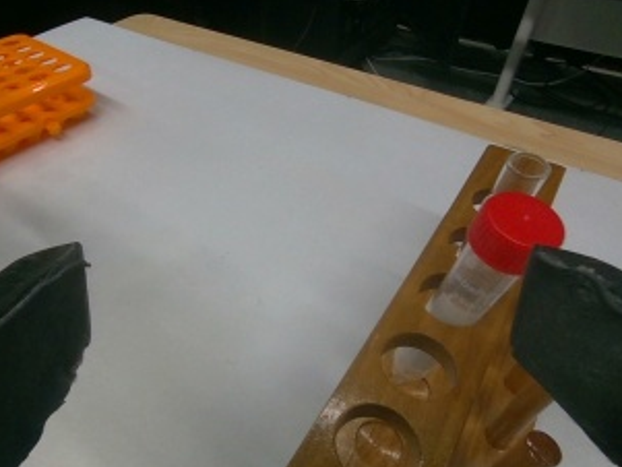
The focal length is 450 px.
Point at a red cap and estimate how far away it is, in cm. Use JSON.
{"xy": [517, 222], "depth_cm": 11.4}
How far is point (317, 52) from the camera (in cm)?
159.3
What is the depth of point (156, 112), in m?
0.418
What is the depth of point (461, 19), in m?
1.461
